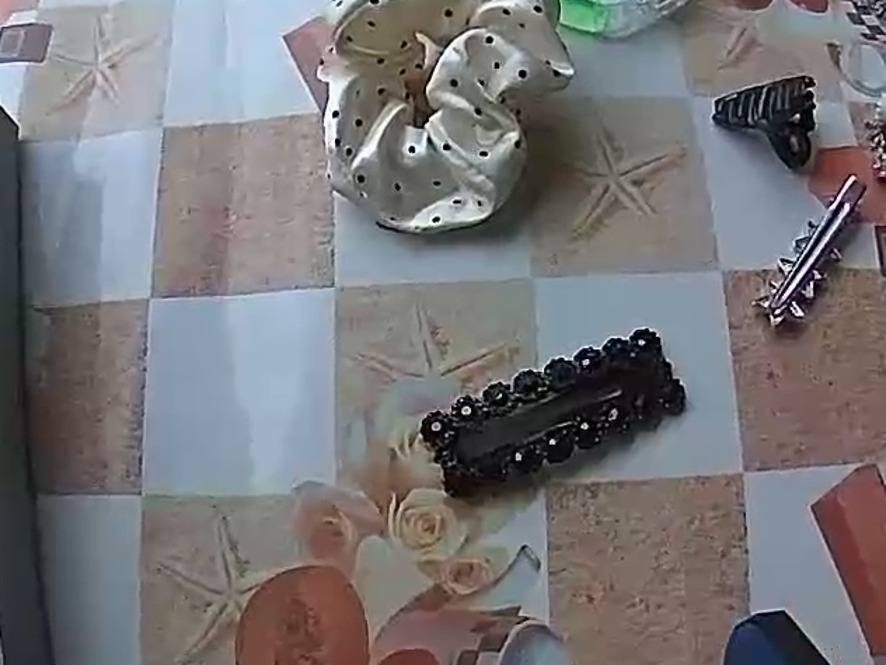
the black beaded hair clip at pixel column 616, row 386 grip opening - 0.029 m
sensor-to-silver clip at pixel column 795, row 285 distance - 0.260 m
